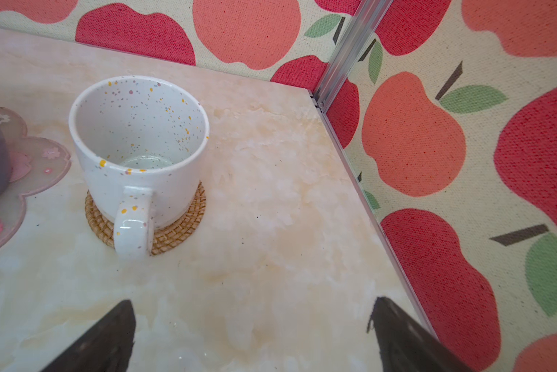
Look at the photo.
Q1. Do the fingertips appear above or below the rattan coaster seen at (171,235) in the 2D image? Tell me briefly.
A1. The fingertips appear below the rattan coaster seen at (171,235) in the 2D image.

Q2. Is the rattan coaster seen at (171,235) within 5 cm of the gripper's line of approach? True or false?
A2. false

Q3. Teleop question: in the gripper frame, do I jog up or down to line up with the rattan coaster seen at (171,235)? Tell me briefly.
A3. Shift down.

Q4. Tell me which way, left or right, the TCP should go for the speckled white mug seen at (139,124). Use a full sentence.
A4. To bring the tool in line with the speckled white mug seen at (139,124), nudge it left.

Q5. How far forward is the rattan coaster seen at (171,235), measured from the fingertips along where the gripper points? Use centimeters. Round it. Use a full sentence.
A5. The forward distance from the fingertips along the tool axis to the rattan coaster seen at (171,235) is 12 cm.

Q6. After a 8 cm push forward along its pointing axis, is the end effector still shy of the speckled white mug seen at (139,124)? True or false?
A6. true

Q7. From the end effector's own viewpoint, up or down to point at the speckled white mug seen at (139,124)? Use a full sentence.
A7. In image space, the end effector points at the speckled white mug seen at (139,124) after moving up.

